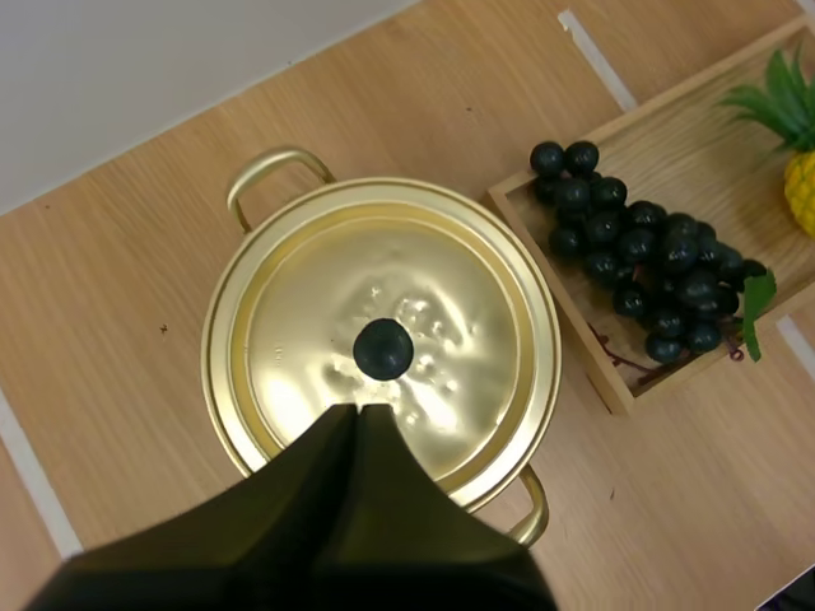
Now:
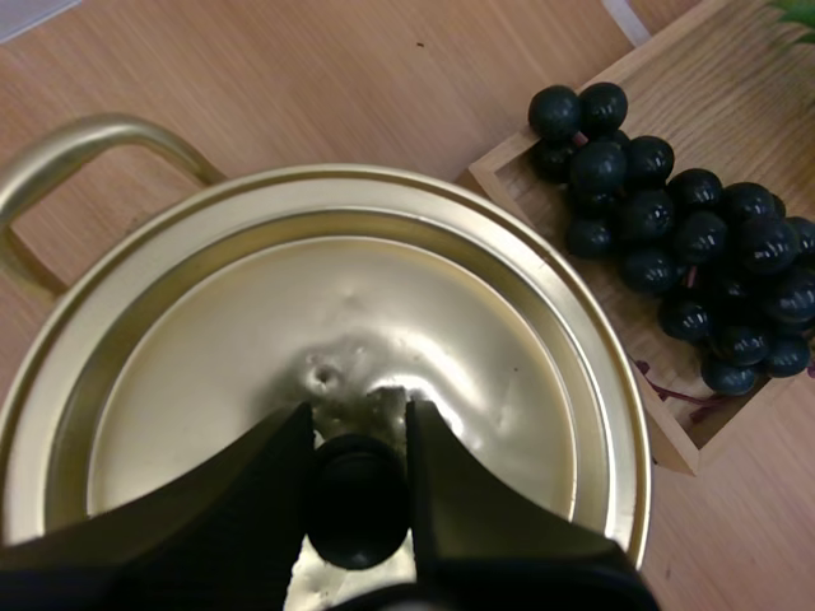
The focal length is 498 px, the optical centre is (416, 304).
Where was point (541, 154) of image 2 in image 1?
[540, 185]
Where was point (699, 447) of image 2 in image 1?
[635, 396]
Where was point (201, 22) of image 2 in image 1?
[330, 90]
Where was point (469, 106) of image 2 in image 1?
[497, 150]
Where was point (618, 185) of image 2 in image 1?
[587, 207]
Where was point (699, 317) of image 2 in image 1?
[637, 301]
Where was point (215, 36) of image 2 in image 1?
[338, 99]
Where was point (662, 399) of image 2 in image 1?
[615, 363]
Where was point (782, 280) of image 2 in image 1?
[687, 276]
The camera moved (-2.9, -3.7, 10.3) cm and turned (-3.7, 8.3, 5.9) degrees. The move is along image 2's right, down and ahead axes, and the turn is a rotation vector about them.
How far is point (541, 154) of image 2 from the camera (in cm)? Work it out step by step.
Same point in image 1: (540, 185)
Lens distortion: small
Corrected for the turn = (540, 185) rotated by (3.7, -8.3, -5.9) degrees = (453, 145)
Shift in x = 453 - 541 = -88 px
Pixels from centre = 453 - 416 = 37 px
Depth = (focal length * move right - pixels from centre * move ahead) / shift = (498 * (-2.9) - 37 * 10.3) / (-88) = (-1444.2 - 381.1) / (-88) = -1825.3 / (-88) = 20.7 cm
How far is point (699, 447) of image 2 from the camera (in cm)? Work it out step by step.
Same point in image 1: (635, 396)
Lens distortion: small
Corrected for the turn = (635, 396) rotated by (3.7, -8.3, -5.9) degrees = (558, 341)
Shift in x = 558 - 699 = -141 px
Pixels from centre = 558 - 416 = 142 px
Depth = (focal length * move right - pixels from centre * move ahead) / shift = (498 * (-2.9) - 142 * 10.3) / (-141) = (-1444.2 - 1462.6) / (-141) = -2906.8 / (-141) = 20.6 cm
